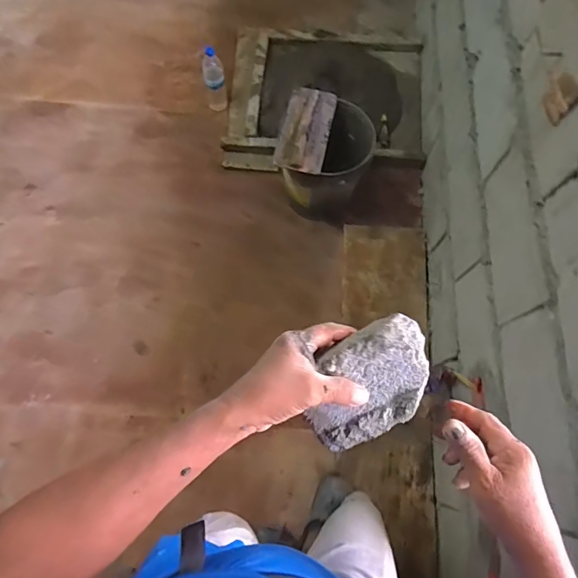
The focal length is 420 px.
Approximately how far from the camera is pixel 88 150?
5.396ft

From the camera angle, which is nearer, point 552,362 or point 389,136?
point 552,362

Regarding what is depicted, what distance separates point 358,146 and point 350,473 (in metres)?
1.05

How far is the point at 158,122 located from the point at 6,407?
3.748 feet

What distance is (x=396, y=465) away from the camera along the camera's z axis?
4.178ft

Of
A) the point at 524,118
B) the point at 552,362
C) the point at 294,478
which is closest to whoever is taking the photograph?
the point at 552,362

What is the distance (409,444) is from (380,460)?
104mm

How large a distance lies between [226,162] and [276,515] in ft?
4.09

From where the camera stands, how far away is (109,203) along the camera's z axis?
156.4 centimetres

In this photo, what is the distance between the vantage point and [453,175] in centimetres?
133.9

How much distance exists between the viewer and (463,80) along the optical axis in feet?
4.33

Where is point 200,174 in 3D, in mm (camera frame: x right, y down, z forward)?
(-344, -445, 1615)

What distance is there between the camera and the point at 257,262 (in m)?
1.44

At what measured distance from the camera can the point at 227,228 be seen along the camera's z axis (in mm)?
1456

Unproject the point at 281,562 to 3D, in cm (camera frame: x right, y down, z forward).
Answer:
(-0.7, 26.2, 39.9)

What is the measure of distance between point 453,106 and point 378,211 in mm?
420

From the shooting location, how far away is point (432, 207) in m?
1.51

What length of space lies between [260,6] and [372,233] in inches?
52.62

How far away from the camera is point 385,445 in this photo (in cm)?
128.4

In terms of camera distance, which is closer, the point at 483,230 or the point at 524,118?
the point at 524,118

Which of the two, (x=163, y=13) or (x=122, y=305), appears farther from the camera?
(x=163, y=13)

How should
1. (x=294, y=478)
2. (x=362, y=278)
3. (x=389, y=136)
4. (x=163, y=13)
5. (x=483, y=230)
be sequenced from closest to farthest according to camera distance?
(x=483, y=230) → (x=294, y=478) → (x=362, y=278) → (x=389, y=136) → (x=163, y=13)

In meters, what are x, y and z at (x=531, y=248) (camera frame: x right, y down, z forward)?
(0.517, -0.087, 0.886)
